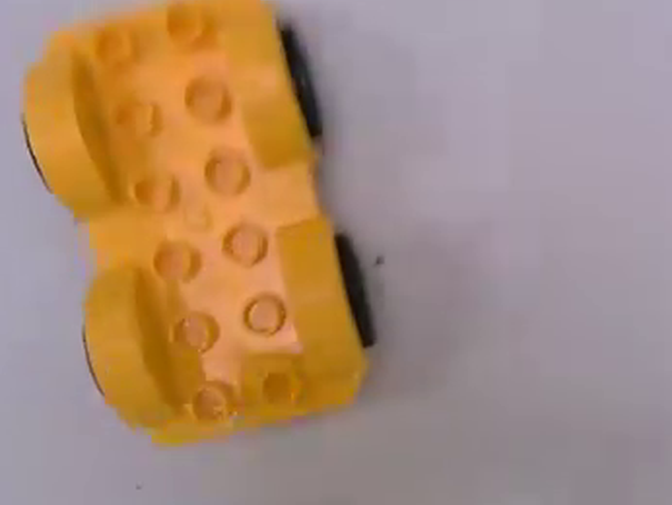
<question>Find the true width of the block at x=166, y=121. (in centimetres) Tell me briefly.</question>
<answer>To fit around the block at x=166, y=121, the fingers should spread 5.0 cm.</answer>
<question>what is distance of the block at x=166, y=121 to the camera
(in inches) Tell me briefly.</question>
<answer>The depth of the block at x=166, y=121 is 6.3 in.</answer>
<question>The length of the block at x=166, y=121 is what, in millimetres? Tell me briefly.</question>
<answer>The length of the block at x=166, y=121 is about 91 mm.</answer>
